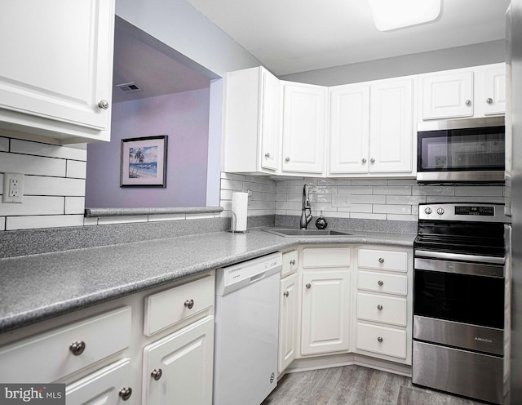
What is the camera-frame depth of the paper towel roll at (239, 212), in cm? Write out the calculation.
Edge pixels: (240, 191), (238, 232)
Real span across the line of sight ≈ 31.3 cm
Apparent span = √((240 − 238)² + (232 − 191)²) = 41 px
Focal length ≈ 330 px
Distance = focal length × real span / apparent span = 330 × 31.3 / 41 = 251.9 cm
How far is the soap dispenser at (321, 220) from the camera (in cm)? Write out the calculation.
Edge pixels: (320, 211), (327, 227)
Real span across the line of sight ≈ 15.8 cm
Apparent span = √((327 − 320)² + (227 − 211)²) = 17 px
Distance = focal length × real span / apparent span = 330 × 15.8 / 17 = 306.7 cm
